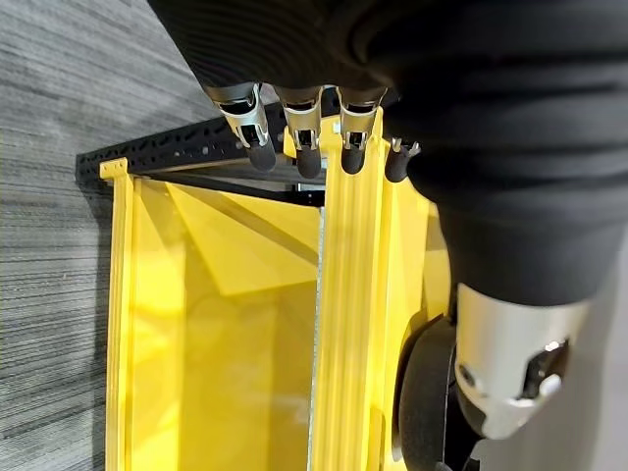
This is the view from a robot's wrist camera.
Determine the distance from the surface at (183, 15) to the surface at (531, 399). Roughly is fine. -> I'd say 115 mm.
The surface at (496, 416) — depth? Roughly is fine. -> Depth: 78 mm.
Estimate the distance between the camera and the surface at (498, 47). Roughly is fine. -> Depth: 43 mm.
Is the surface at (531, 399) more distant from the camera than 140 mm? Reply YES or NO. -> NO.
Tell me the distance from the viewpoint to the surface at (266, 379). Roughly is fine. -> Depth: 636 mm.
The surface at (179, 62) vs the surface at (183, 15): is the first one farther from the camera? Reply YES or NO. -> YES.
What depth would a depth sensor at the camera report for the surface at (206, 444)? Roughly is fine. -> Looks like 520 mm.
